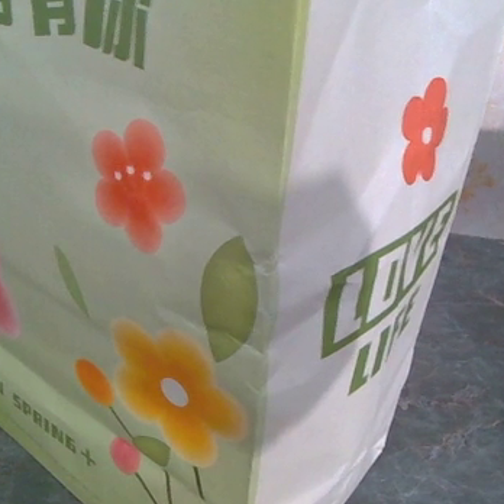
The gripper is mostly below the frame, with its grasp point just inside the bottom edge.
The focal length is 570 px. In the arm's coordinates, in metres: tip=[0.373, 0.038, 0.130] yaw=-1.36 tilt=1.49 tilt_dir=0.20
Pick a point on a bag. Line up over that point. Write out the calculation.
Bag: pixel (170, 162)
Going straight down, the gripper lands: below the picture
Offset right in the picture ≈ -0.016 m
Offset up in the picture ≈ 0.050 m
Picture right, in the arm's axes = (cos(yaw), sin(yaw)) = (cos(-1.36), sin(-1.36)) = (0.209, -0.978)
Picture up, in the arm's axes = (-sin(yaw), cos(yaw)) = (0.978, 0.209)
Move = offset right × picture right + offset up × picture up = -0.016 × (0.209, -0.978) + 0.050 × (0.978, 0.209) = (0.046, 0.026) m
Goal = tip + move = (0.373, 0.038) + (0.046, 0.026) = (0.419, 0.064) m
Distance to move = √(0.046² + 0.026²) = 0.053 m
Lined up before moving (within 0.02 m)? 0.053 ≥ 0.02, so no
